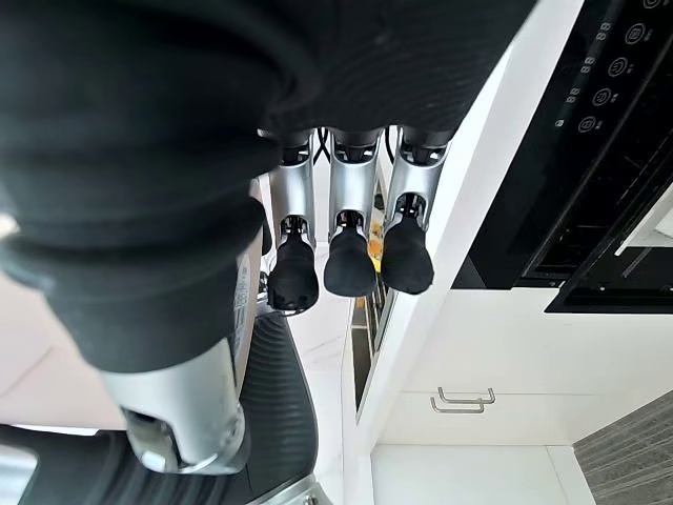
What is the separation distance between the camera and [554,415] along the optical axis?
0.886m

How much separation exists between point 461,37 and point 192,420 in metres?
0.089

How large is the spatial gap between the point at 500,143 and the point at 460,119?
0.286m

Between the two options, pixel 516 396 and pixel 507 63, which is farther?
pixel 516 396

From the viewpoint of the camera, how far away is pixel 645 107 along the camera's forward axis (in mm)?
292

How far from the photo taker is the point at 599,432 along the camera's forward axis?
1010mm

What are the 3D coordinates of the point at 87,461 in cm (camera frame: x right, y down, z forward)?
(-8.4, 6.9, 12.0)

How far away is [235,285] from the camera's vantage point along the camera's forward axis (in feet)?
0.207

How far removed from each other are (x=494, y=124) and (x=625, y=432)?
1.114 meters

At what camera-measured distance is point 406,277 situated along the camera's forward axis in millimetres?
123

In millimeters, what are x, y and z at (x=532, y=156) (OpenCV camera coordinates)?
(215, -115, 335)

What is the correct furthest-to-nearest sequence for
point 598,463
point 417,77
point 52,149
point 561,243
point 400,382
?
1. point 598,463
2. point 400,382
3. point 561,243
4. point 417,77
5. point 52,149

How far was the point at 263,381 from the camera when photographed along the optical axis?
146mm

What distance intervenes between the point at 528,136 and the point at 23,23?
38.3 cm

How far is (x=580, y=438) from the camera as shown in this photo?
1074 millimetres

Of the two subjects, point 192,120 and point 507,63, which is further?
point 507,63

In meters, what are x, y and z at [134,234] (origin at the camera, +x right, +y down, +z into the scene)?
(-0.026, -0.005, 0.046)

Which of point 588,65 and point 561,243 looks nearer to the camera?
point 588,65

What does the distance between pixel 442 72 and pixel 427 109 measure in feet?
0.035

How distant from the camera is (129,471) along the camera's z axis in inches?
4.64

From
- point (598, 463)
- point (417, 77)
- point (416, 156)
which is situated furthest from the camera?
point (598, 463)

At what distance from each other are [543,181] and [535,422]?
853mm

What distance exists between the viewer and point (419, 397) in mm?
774
